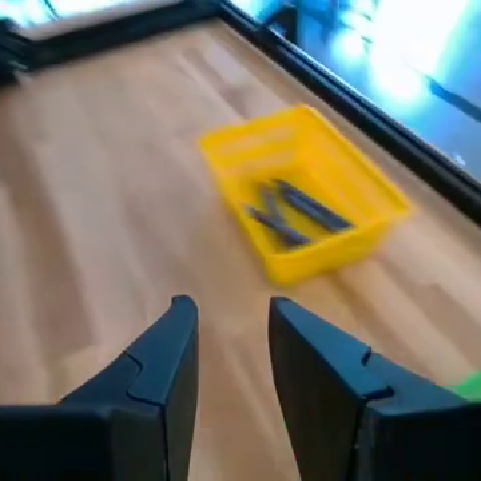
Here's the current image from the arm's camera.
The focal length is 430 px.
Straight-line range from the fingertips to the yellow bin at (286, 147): 33.2 cm.
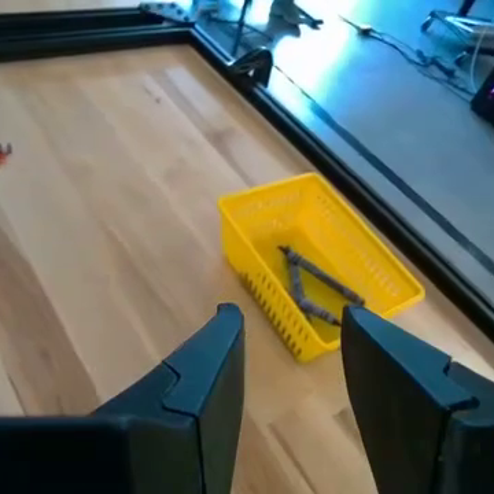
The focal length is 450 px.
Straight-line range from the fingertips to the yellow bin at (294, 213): 32.8 cm.
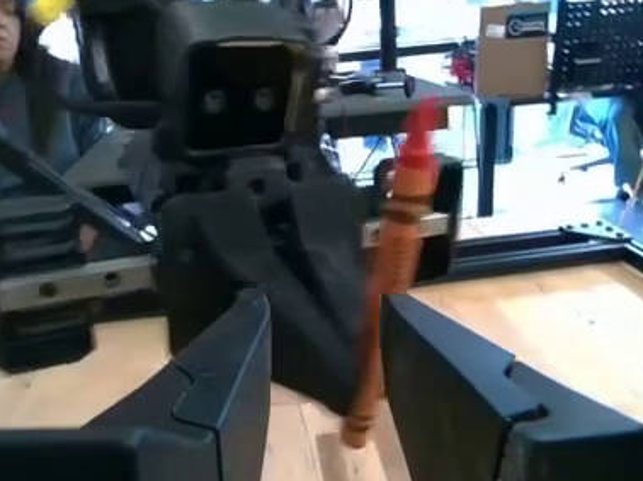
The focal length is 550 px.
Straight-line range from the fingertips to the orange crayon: 1.7 cm.
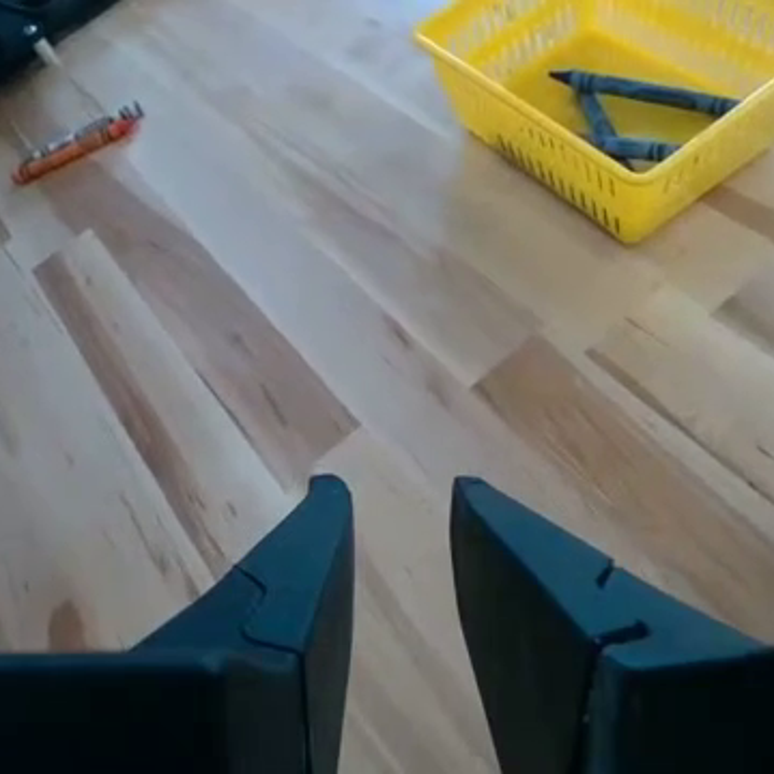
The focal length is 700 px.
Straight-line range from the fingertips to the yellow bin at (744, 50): 30.8 cm.
